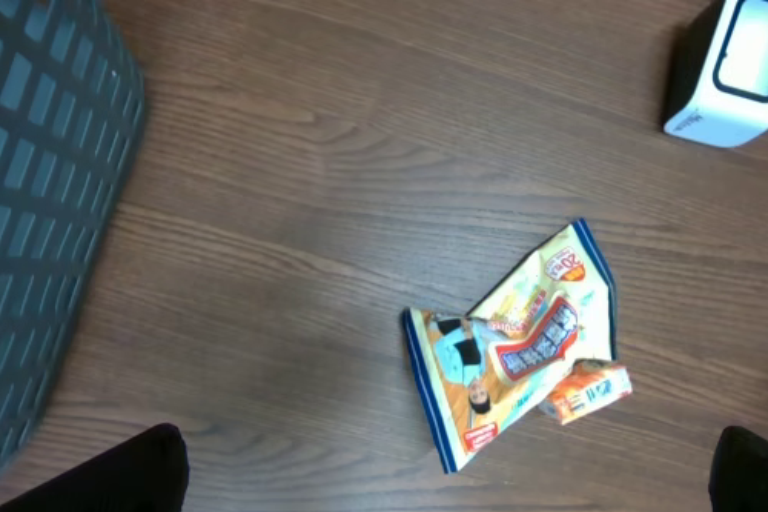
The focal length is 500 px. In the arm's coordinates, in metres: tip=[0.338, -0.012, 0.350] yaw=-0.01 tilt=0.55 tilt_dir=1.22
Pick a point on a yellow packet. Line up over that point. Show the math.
Yellow packet: pixel (492, 359)
Going straight down, the gripper lands at: (361, 337)
Offset right in the picture ≈ 0.105 m
Offset up in the picture ≈ -0.016 m
Picture right, in the arm's axes = (cos(yaw), sin(yaw)) = (cos(-0.01), sin(-0.01)) = (1.000, -0.010)
Picture up, in the arm's axes = (-sin(yaw), cos(yaw)) = (0.010, 1.000)
Move = offset right × picture right + offset up × picture up = 0.105 × (1.000, -0.010) + (-0.016) × (0.010, 1.000) = (0.105, -0.017) m
Goal = tip + move = (0.338, -0.012) + (0.105, -0.017) = (0.443, -0.029) m
Distance to move = √(0.105² + (-0.017)²) = 0.106 m
Lined up before moving (within 0.02 m)? 0.106 ≥ 0.02, so no
